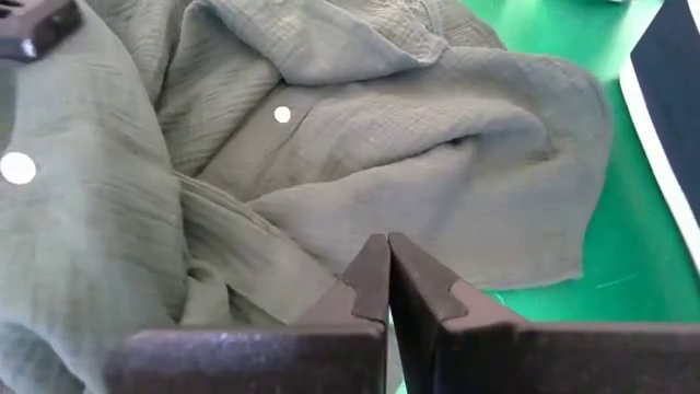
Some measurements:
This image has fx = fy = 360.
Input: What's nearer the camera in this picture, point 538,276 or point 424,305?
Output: point 424,305
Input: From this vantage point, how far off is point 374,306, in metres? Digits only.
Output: 0.06
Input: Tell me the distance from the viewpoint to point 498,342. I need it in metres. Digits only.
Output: 0.04
